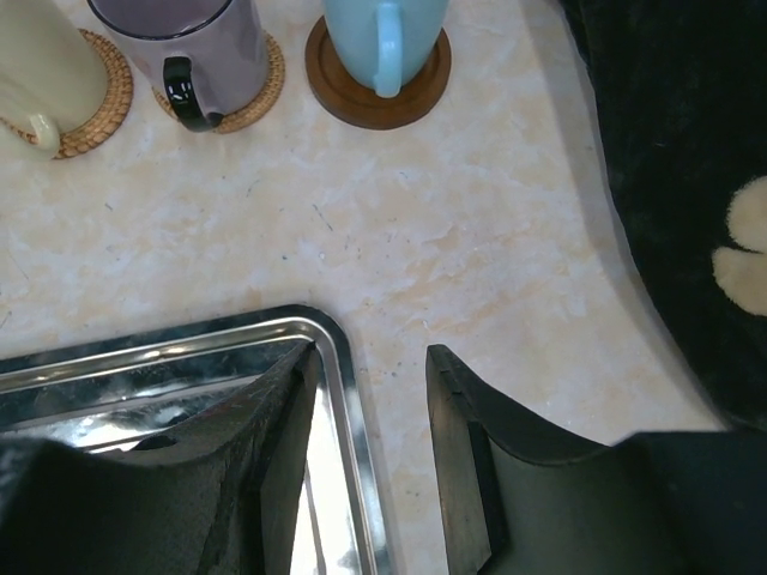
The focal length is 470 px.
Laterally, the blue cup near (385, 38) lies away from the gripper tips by 5 mm right.
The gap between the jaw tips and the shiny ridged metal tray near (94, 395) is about 243 mm.
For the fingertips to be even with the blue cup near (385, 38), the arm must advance 174 mm.
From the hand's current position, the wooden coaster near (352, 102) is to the left.
